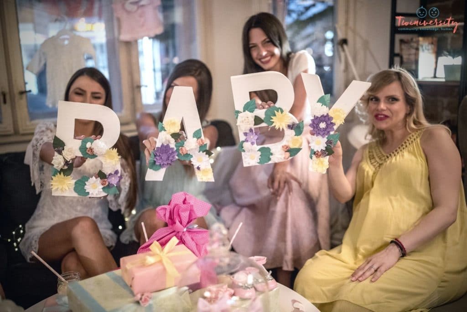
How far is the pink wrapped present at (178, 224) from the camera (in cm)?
134.2
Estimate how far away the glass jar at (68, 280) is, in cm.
138.5
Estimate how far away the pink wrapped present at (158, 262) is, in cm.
113.2
